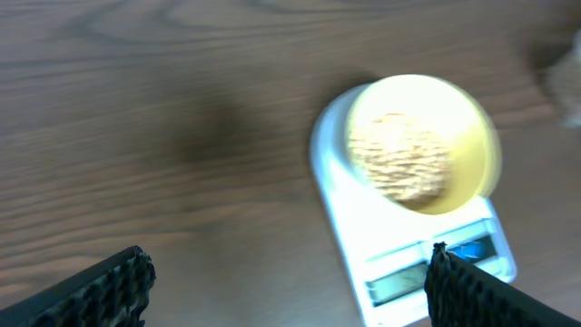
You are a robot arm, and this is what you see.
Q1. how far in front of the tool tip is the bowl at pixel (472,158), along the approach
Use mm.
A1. around 158 mm

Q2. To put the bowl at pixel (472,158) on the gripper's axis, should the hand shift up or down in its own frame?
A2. down

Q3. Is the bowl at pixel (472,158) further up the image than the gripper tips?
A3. yes

